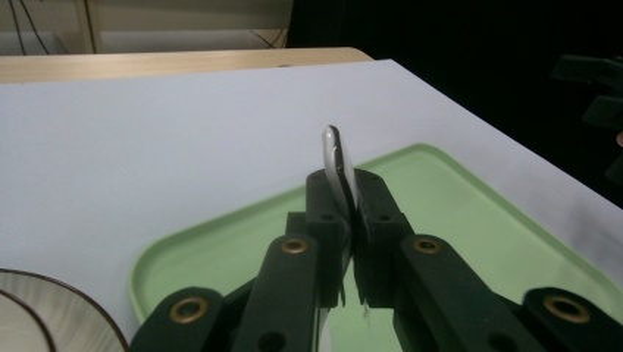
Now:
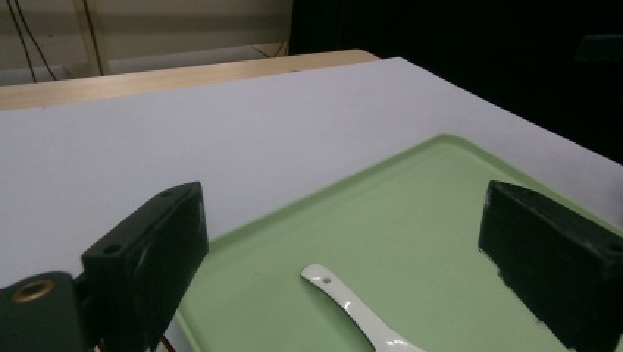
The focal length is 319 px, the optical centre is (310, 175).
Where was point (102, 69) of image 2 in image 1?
[93, 40]
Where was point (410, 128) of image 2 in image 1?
[390, 133]
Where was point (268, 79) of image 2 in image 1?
[256, 73]
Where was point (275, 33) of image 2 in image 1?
[275, 19]
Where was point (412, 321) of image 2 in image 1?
[360, 321]
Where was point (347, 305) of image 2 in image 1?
hidden
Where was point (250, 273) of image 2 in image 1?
[213, 265]
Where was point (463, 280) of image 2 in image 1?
hidden
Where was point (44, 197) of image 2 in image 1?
[19, 176]
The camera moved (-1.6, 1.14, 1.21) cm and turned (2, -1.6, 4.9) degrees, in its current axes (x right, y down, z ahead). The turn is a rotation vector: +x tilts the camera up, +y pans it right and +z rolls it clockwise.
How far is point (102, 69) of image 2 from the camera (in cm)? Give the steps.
Same point in image 1: (93, 40)
Lens distortion: small
Corrected for the turn = (93, 40) rotated by (-2, 1.6, -4.9) degrees = (99, 73)
Disparity in y = 73 - 69 = 4 px, too small to triangulate
Estimated depth: about 124.1 cm
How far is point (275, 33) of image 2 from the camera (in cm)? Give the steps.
Same point in image 1: (275, 19)
Lens distortion: small
Corrected for the turn = (275, 19) rotated by (-2, 1.6, -4.9) degrees = (272, 36)
Disparity in x = 272 - 275 = -3 px, too small to triangulate
Estimated depth: about 177.1 cm
